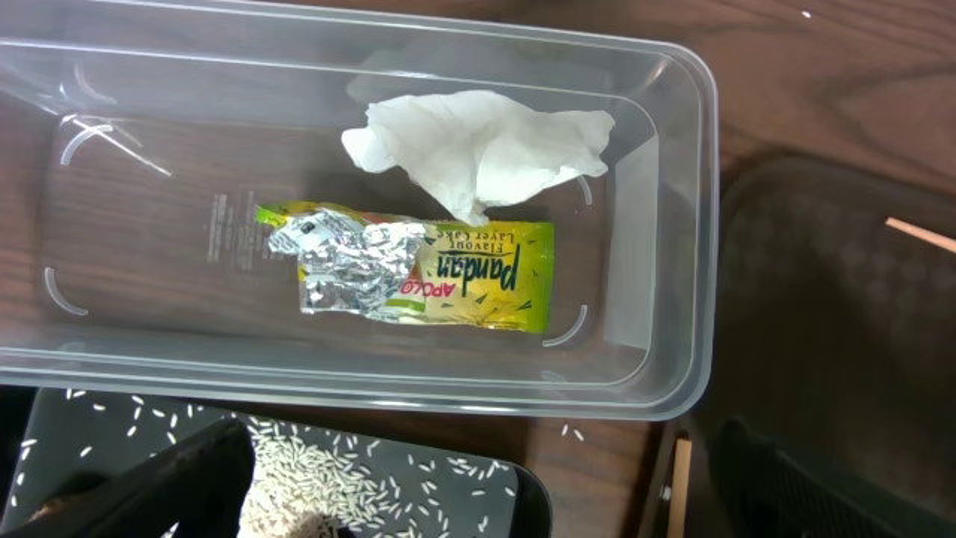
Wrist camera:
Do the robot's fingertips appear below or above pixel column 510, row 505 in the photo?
Above
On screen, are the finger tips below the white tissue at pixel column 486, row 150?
Yes
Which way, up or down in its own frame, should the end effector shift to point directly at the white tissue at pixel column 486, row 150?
Up
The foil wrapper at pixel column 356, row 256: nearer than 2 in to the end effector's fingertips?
No
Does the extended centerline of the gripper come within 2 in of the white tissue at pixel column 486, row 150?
Yes
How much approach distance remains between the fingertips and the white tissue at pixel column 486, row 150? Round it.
Approximately 14 cm
